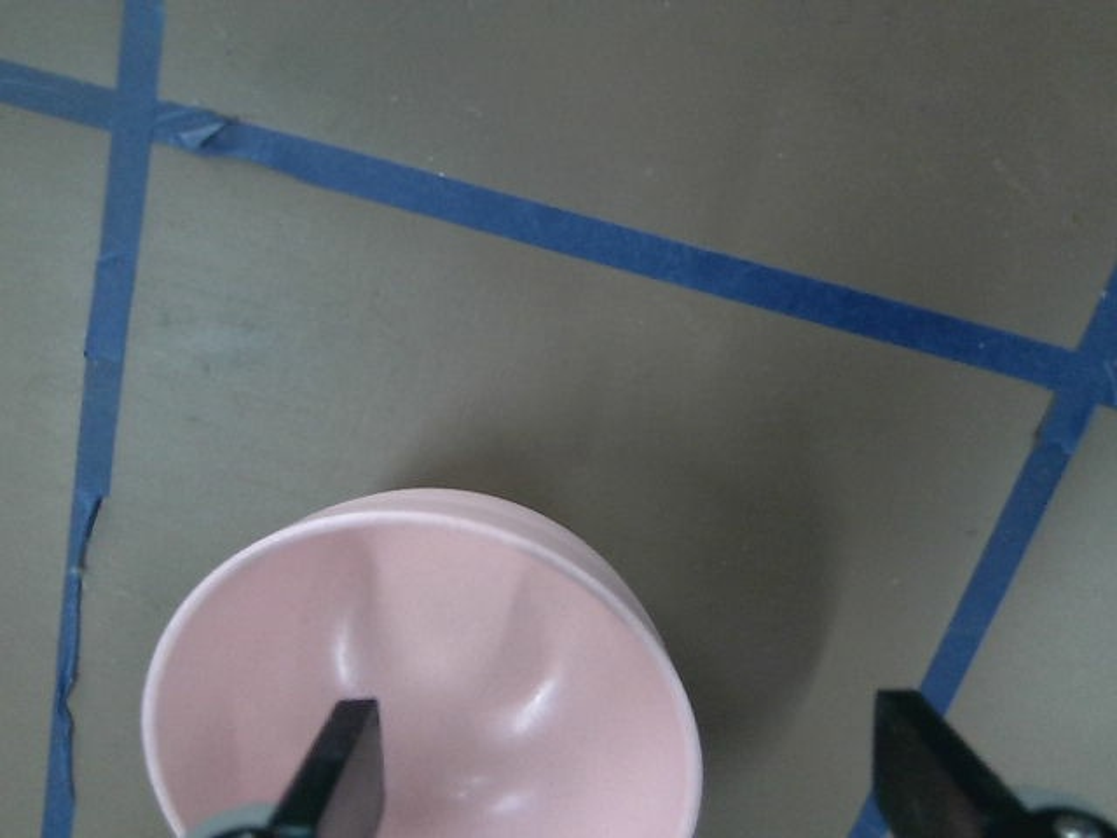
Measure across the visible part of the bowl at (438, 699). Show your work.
Real size ≈ 10.8 cm
Edges: (150, 663), (671, 663)
Apparent size = 671 - 150 = 521 px
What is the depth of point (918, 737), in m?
0.127
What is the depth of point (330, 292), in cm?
19.9
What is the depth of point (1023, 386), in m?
0.192
